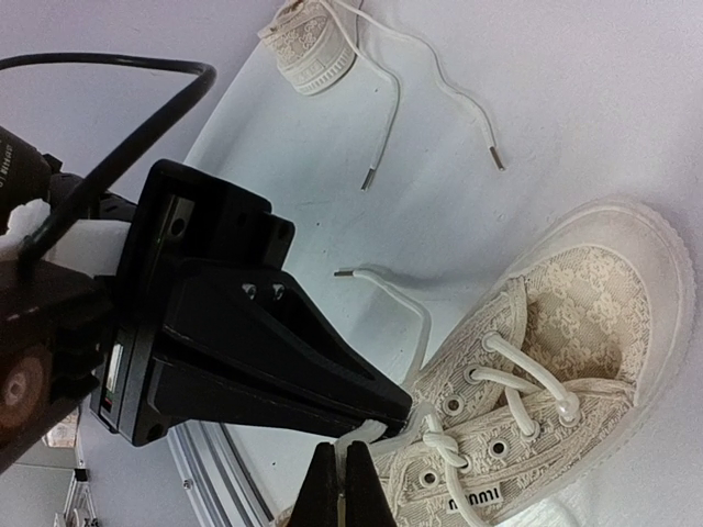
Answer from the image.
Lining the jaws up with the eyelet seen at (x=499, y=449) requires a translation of 60 millimeters to the right and 37 millimeters down.
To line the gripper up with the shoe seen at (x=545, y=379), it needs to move 73 millimeters to the right.
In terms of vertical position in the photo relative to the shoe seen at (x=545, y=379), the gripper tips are further down.
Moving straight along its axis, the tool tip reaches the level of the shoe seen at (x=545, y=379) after 30 millimeters.
